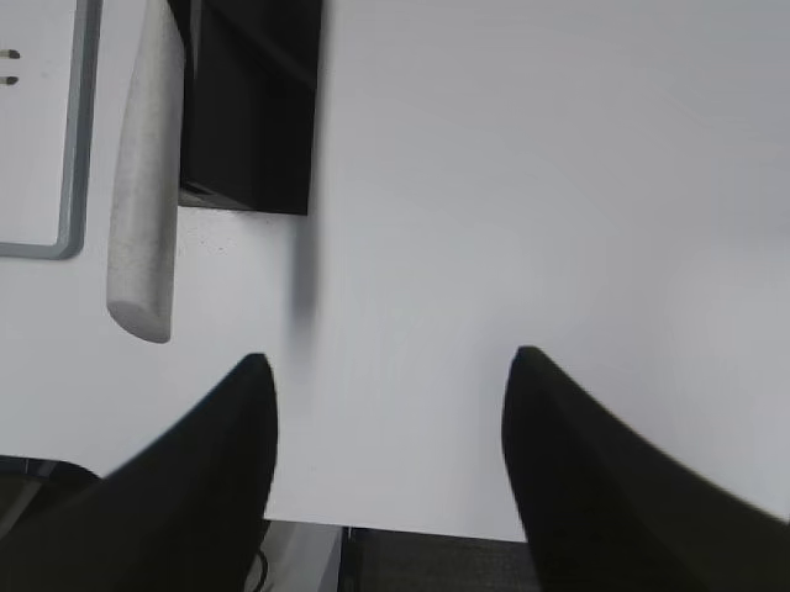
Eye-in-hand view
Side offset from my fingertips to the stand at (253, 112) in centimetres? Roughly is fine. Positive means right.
-7

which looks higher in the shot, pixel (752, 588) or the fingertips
The fingertips.

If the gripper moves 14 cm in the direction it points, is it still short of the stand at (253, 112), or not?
Yes.

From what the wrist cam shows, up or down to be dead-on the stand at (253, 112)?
up

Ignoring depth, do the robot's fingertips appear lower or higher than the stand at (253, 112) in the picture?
Lower.

